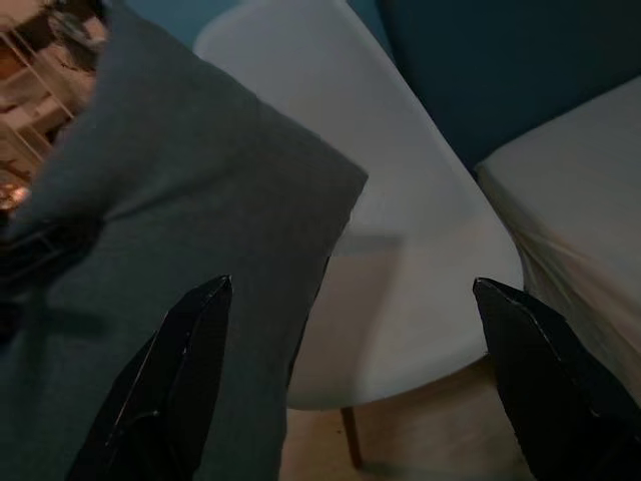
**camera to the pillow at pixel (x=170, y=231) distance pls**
About 10.7 in.

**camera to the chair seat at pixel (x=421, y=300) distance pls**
About 21.7 in.

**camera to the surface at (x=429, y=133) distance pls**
About 27.0 in.

